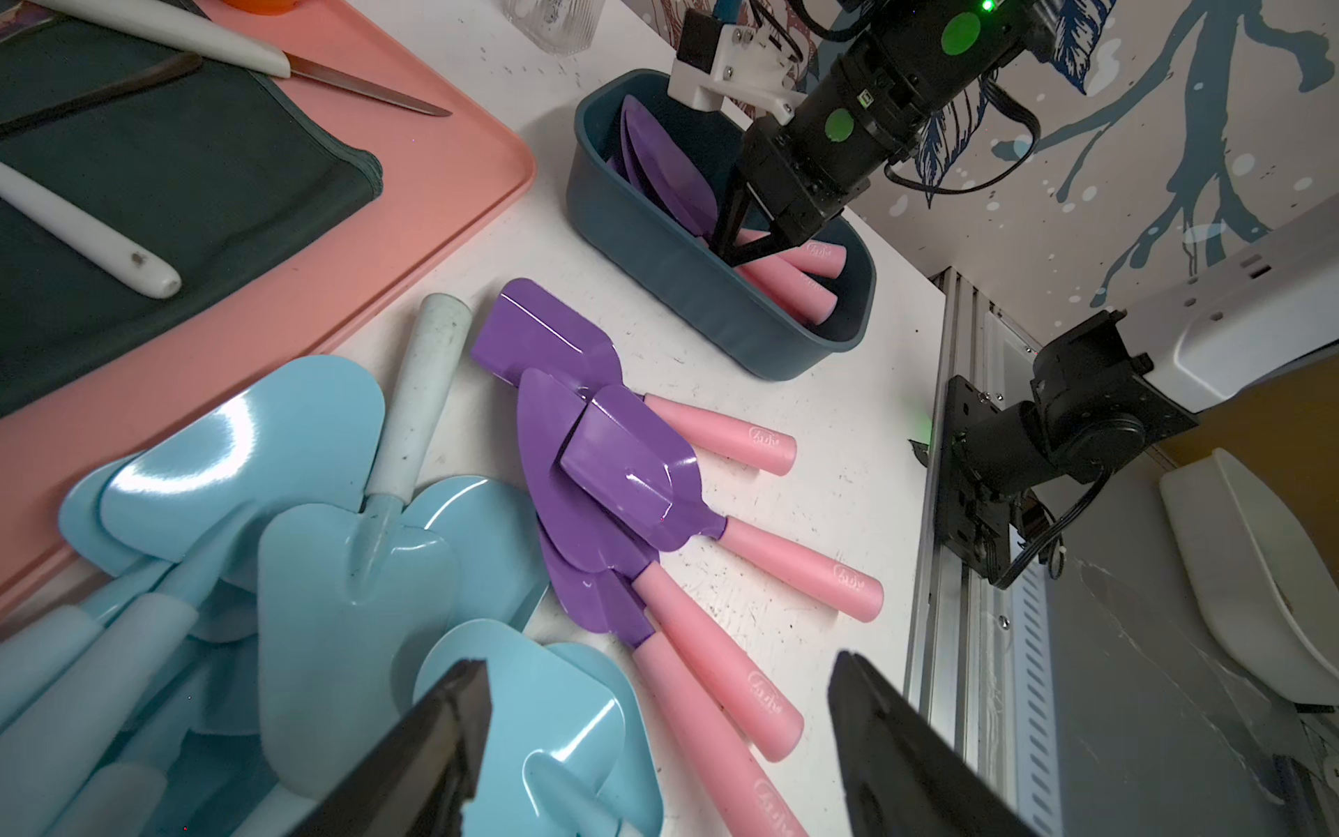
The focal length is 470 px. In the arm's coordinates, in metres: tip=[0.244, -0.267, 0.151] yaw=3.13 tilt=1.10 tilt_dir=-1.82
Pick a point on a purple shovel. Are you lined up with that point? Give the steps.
Purple shovel: pixel (593, 542)
Going straight down, the gripper lands at: (534, 706)
Gap right in the image: about 0.020 m
Gap up in the image: about 0.066 m
Image right, in the arm's axes = (cos(yaw), sin(yaw)) = (cos(3.13), sin(3.13)) = (-1.000, 0.012)
Image up, in the arm's axes = (-sin(yaw), cos(yaw)) = (-0.012, -1.000)
Move = gap right * image right + gap up * image up = 0.020 * (-1.000, 0.012) + 0.066 * (-0.012, -1.000) = (-0.021, -0.066) m
Target = tip + move = (0.244, -0.267) + (-0.021, -0.066) = (0.223, -0.333) m
Length of the move = sqrt((-0.021)^2 + (-0.066)^2) = 0.069 m
Lined up (within 0.02 m)? 0.069 >= 0.02, so no
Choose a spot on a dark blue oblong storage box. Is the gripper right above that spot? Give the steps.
Dark blue oblong storage box: pixel (616, 216)
Going straight down, the gripper lands at: (534, 706)
Gap right in the image: about 0.010 m
Gap up in the image: about 0.258 m
Image right, in the arm's axes = (cos(yaw), sin(yaw)) = (cos(3.13), sin(3.13)) = (-1.000, 0.012)
Image up, in the arm's axes = (-sin(yaw), cos(yaw)) = (-0.012, -1.000)
Move = gap right * image right + gap up * image up = 0.010 * (-1.000, 0.012) + 0.258 * (-0.012, -1.000) = (-0.013, -0.258) m
Target = tip + move = (0.244, -0.267) + (-0.013, -0.258) = (0.231, -0.525) m
Length of the move = sqrt((-0.013)^2 + (-0.258)^2) = 0.258 m
Lined up (within 0.02 m)? 0.258 >= 0.02, so no
